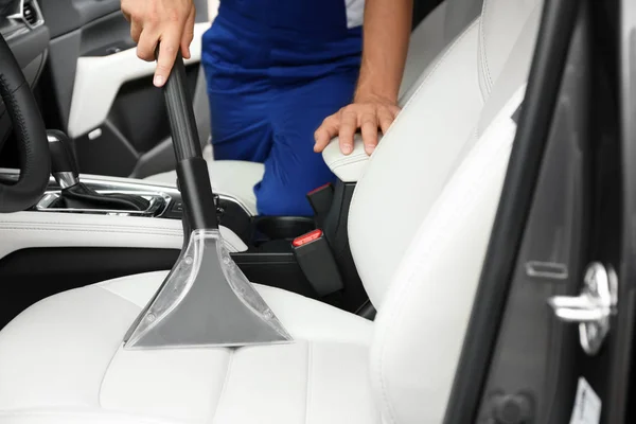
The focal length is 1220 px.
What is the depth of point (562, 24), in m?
0.877
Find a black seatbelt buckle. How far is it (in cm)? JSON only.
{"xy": [317, 262], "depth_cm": 146.0}
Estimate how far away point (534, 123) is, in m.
0.890
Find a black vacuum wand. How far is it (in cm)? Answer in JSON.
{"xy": [200, 262], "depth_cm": 130.0}
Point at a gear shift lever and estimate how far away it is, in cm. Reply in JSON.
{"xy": [77, 187], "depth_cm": 157.5}
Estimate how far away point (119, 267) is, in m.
1.499
